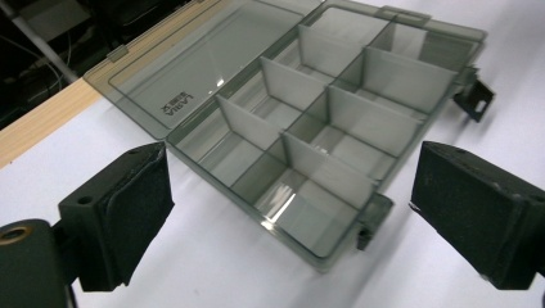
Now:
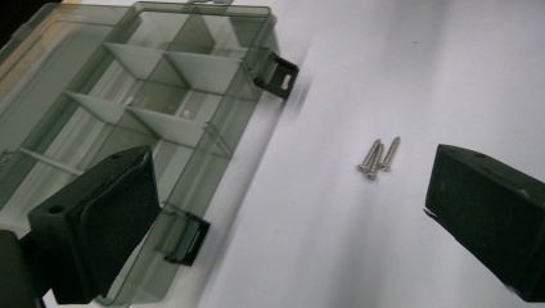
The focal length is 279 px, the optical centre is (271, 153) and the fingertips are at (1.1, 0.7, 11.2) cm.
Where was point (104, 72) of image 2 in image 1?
[284, 49]
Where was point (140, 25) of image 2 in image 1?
[322, 18]
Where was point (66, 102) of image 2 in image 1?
[256, 65]
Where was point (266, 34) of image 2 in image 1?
[475, 56]
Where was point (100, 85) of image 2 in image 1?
[278, 59]
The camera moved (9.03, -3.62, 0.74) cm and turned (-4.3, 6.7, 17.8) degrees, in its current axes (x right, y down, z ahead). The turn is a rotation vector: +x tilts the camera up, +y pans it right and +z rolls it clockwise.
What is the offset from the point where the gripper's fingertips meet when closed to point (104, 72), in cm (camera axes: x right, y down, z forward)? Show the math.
In image 1: (284, 49)
Lens distortion: small
Corrected for the turn = (284, 49) rotated by (4.3, -6.7, -17.8) degrees = (215, 30)
Parallax in x = 215 - 104 = 111 px
Pixels from centre = 215 - 271 = -56 px
Depth = (focal length · move right - pixels from centre · move ahead) / parallax = (279 · 9.03 - (-56) · 0.74) / 111 = (2519.37 - (-41.44)) / 111 = 2560.81 / 111 = 23.1 cm
Right of the camera = (x - centre x) · depth / focal length = (104 - 271) · 23.1 / 279 = -13.8 cm
Down from the camera = (y - centre y) · depth / focal length = (72 - 153) · 23.1 / 279 = -6.7 cm
Offset = (right, down, depth) - fingertips = (-13.8, -6.7, 23.1) - (1.1, 0.7, 11.2) = (-14.9, -7.4, 11.9) cm
Between the fingers? no
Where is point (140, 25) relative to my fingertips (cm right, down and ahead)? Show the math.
In image 1: (322, 18)
Lens distortion: small
Corrected for the turn = (322, 18) rotated by (4.3, -6.7, -17.8) degrees = (242, -12)
Parallax in x = 242 - 140 = 102 px
Pixels from centre = 242 - 271 = -29 px
Depth = (focal length · move right - pixels from centre · move ahead) / parallax = (279 · 9.03 - (-29) · 0.74) / 102 = (2519.37 - (-21.46)) / 102 = 2540.83 / 102 = 24.9 cm
Right of the camera ≈ -11.8 cm
Down from the camera ≈ -11.6 cm
Offset = (right, down, depth) - fingertips = (-11.8, -11.6, 24.9) - (1.1, 0.7, 11.2) = (-12.9, -12.3, 13.7) cm
Between the fingers? no
